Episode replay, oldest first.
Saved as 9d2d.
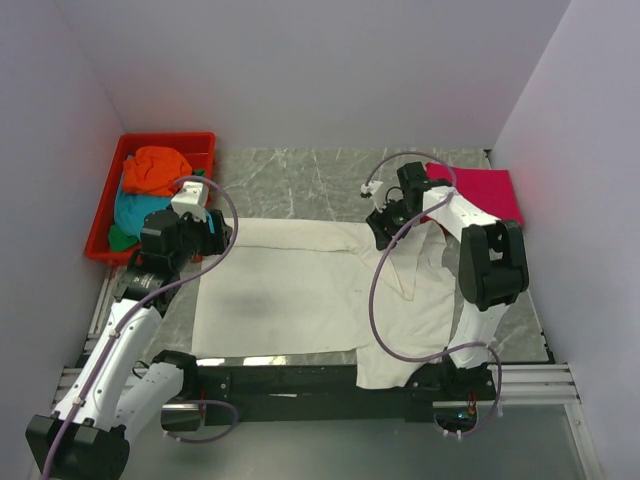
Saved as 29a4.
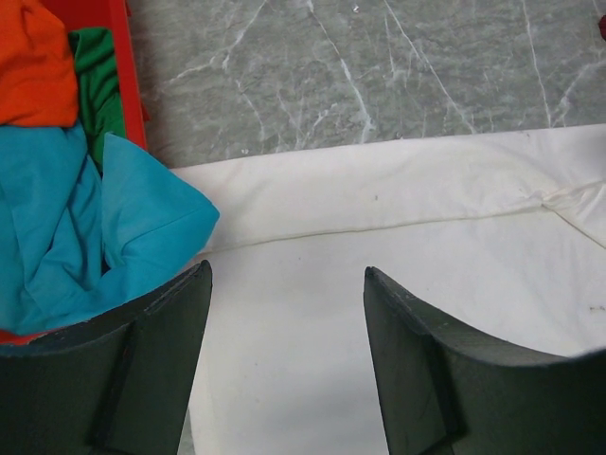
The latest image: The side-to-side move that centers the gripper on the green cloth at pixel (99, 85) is 7.9 inches left.
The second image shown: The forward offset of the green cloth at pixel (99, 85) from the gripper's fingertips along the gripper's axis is 10.4 inches.
